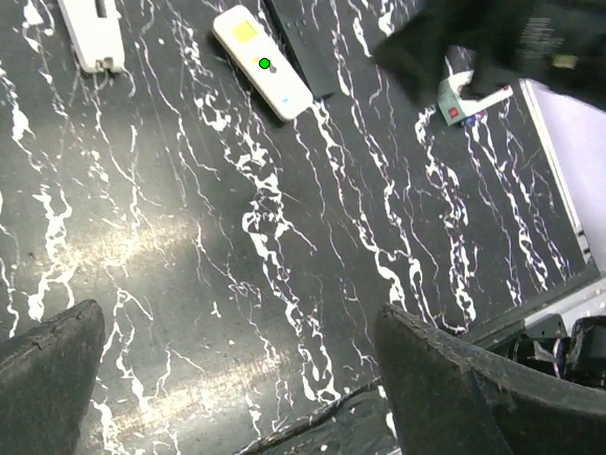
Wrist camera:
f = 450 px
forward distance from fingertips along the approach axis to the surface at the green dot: 0.387 meters
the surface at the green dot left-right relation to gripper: Right
